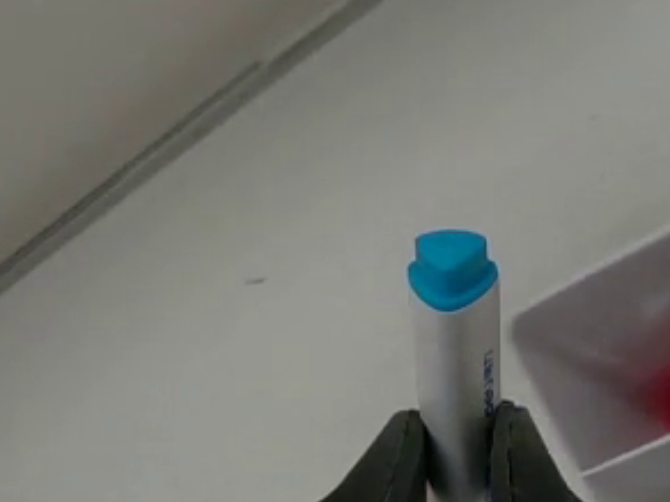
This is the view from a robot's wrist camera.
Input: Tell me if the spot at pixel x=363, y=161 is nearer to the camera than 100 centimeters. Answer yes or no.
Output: Yes.
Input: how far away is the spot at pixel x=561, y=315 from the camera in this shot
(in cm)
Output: ~26.3 centimeters.
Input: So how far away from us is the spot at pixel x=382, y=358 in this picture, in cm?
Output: ~46.7 centimeters.
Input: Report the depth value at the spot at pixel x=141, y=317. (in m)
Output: ~0.613 meters.
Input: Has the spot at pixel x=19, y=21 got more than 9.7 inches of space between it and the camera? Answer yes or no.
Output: Yes.
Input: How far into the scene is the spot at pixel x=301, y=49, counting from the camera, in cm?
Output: ~57.5 centimeters.
